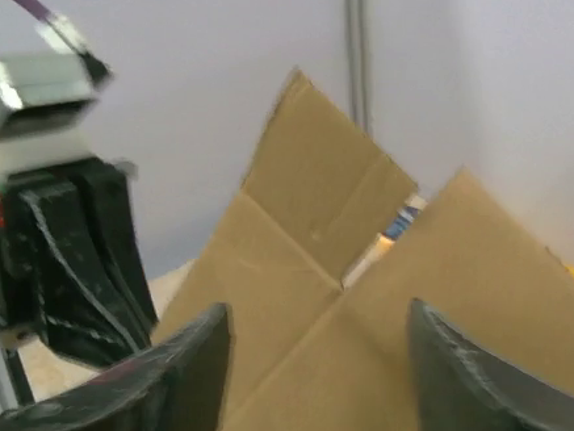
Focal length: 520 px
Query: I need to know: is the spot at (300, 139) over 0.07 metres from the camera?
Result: Yes.
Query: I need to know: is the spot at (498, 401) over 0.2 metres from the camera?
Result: No.
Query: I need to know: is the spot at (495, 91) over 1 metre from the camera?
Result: No.
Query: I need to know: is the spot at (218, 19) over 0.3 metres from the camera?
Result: Yes.
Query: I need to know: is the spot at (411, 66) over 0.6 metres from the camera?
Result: Yes.
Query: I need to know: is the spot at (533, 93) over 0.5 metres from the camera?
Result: Yes.
